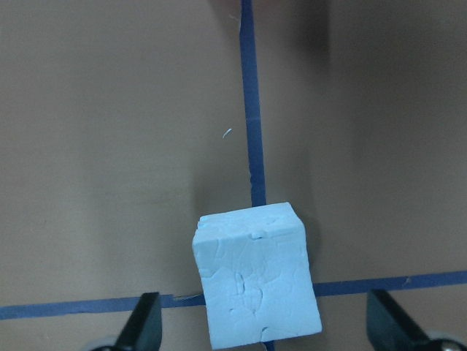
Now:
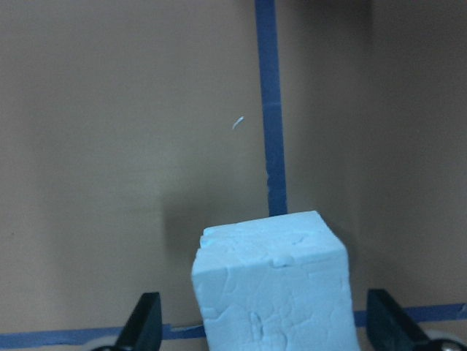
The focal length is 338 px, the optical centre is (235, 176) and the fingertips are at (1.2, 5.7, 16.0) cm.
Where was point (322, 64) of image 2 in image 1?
[291, 88]
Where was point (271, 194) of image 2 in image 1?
[253, 189]
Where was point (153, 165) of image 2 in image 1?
[160, 166]
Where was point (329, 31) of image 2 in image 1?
[296, 64]
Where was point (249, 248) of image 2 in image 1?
[234, 228]
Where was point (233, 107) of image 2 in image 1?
[223, 120]
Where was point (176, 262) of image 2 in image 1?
[180, 244]
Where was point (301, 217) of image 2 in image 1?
[276, 207]
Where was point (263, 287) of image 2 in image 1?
[245, 253]
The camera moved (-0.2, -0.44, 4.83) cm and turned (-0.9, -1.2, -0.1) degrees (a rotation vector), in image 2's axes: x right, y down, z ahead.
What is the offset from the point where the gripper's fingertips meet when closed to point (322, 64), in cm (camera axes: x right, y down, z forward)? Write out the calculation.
In image 1: (291, 88)
Lens distortion: small
Corrected for the turn = (291, 88) rotated by (0.9, 1.2, 0.1) degrees = (299, 82)
Parallax in x = 299 − 322 = -23 px
Pixels from centre = 299 − 235 = 64 px
Depth = (focal length × move right − pixels from centre × move ahead) ÷ parallax = (338 × (-0.2) − 64 × 4.83) ÷ (-23) = (-67.6 − 309.12) ÷ (-23) = -376.72 ÷ (-23) = 16.4 cm
Right of the camera = (x − centre x) × depth ÷ focal length = (322 − 235) × 16.4 ÷ 338 = 4.2 cm
Down from the camera = (y − centre y) × depth ÷ focal length = (64 − 176) × 16.4 ÷ 338 = -5.4 cm
Offset = (right, down, depth) − fingertips = (4.2, -5.4, 16.4) − (1.2, 5.7, 16.0) = (3.0, -11.1, 0.4) cm
Between the fingers? no
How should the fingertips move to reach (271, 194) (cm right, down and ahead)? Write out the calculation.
In image 1: (253, 189)
Lens distortion: small
Corrected for the turn = (253, 189) rotated by (0.9, 1.2, 0.1) degrees = (260, 184)
Parallax in x = 260 − 271 = -11 px
Pixels from centre = 260 − 235 = 25 px
Depth = (focal length × move right − pixels from centre × move ahead) ÷ parallax = (338 × (-0.2) − 25 × 4.83) ÷ (-11) = (-67.6 − 120.75) ÷ (-11) = -188.35 ÷ (-11) = 17.1 cm
Right of the camera = (x − centre x) × depth ÷ focal length = (271 − 235) × 17.1 ÷ 338 = 1.8 cm
Down from the camera = (y − centre y) × depth ÷ focal length = (194 − 176) × 17.1 ÷ 338 = 0.9 cm
Offset = (right, down, depth) − fingertips = (1.8, 0.9, 17.1) − (1.2, 5.7, 16.0) = (0.6, -4.8, 1.1) cm
Between the fingers? no
